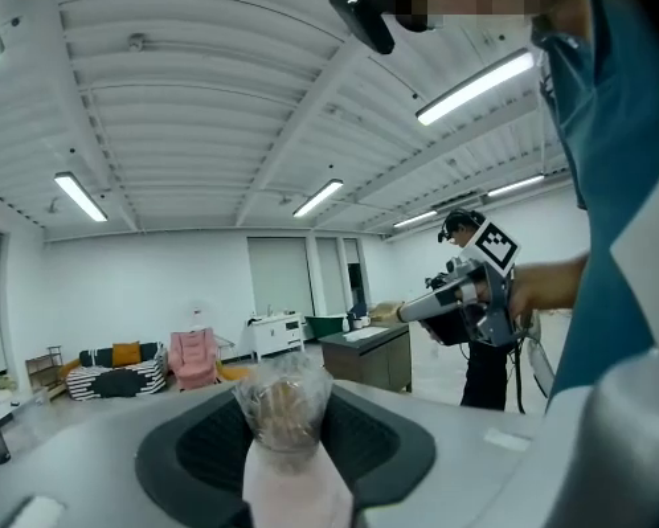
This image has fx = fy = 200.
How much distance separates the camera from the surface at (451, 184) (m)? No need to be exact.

4.31 meters.

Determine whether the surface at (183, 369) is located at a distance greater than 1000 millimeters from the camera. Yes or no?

Yes.

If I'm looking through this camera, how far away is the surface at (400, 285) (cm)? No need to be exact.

714 centimeters.

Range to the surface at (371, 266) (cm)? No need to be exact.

661 centimeters.

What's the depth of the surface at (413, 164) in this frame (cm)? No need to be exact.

307 centimeters.

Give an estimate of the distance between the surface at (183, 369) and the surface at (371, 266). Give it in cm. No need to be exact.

585 centimeters.

